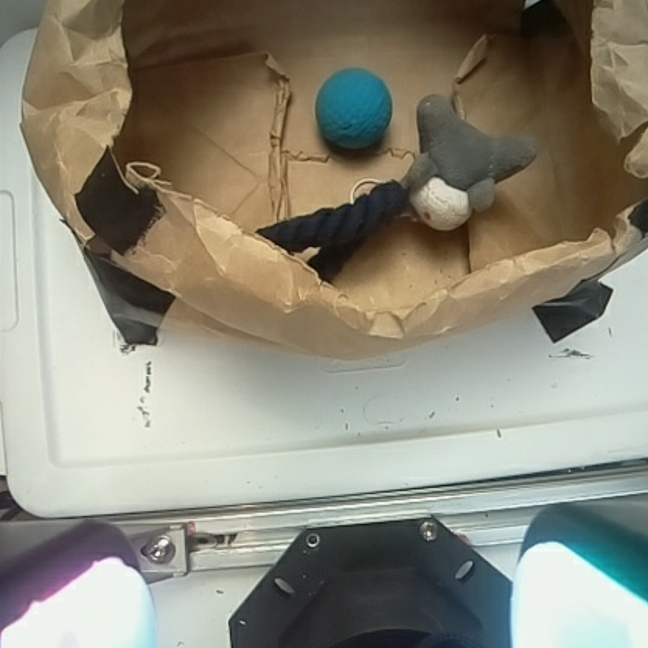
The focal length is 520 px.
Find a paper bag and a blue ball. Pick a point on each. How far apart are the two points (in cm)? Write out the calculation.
Paper bag: at (170, 128), depth ≈ 28.7 cm
Blue ball: at (353, 100), depth ≈ 25.7 cm
Difference across the image ≈ 10.2 cm
Depth difference = 28.7 − 25.7 = 3.0 cm
Total distance = √(difference across the image² + depth difference²) = √(10.2² + 3.0²) = 10.6 cm
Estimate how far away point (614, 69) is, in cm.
18.3
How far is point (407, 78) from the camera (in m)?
0.287
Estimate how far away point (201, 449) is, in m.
0.279
